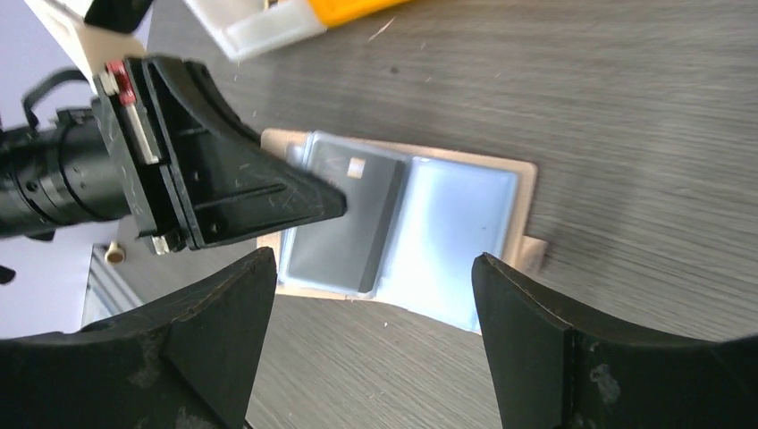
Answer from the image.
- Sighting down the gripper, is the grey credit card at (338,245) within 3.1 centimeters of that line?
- No.
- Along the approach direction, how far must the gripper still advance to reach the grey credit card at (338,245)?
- 52 millimeters.
